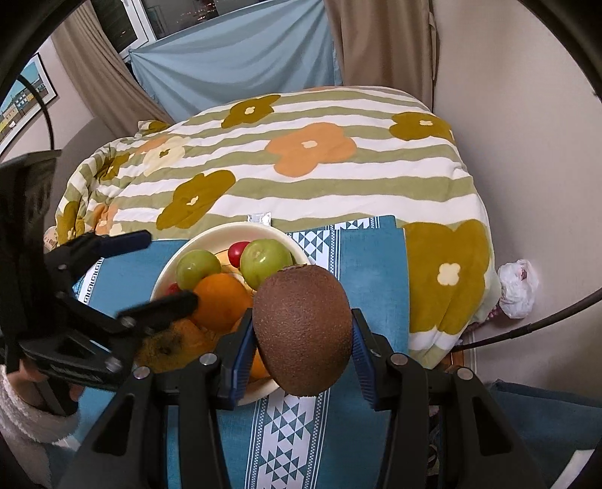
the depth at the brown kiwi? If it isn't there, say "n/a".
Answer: 9.3 centimeters
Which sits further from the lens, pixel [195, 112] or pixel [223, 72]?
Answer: pixel [195, 112]
